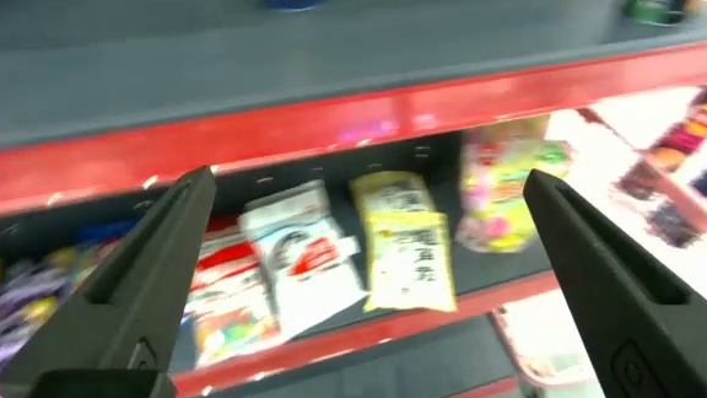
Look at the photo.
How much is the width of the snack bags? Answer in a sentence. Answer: Edge to edge, the snack bags span 13.3 cm.
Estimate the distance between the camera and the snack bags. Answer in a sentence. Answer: The camera's distance to the snack bags comes out to 68.7 cm.
